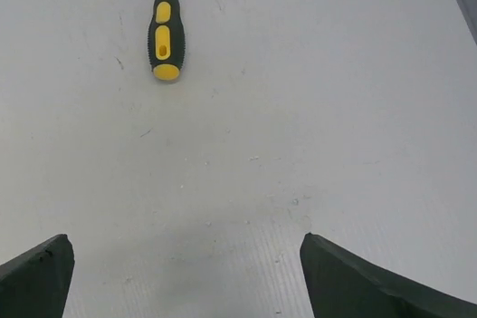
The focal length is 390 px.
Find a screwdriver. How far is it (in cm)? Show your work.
Pixel: (166, 30)
Opposite edges: (149, 28), (183, 28)
Apparent span = 183 - 149 = 34 px
Real span ~ 2.7 cm
Distance = focal length * real span / apparent span = 390 * 2.7 / 34 = 31.0 cm
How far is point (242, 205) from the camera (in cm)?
30.7
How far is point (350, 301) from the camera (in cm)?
10.5
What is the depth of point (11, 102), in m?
0.336
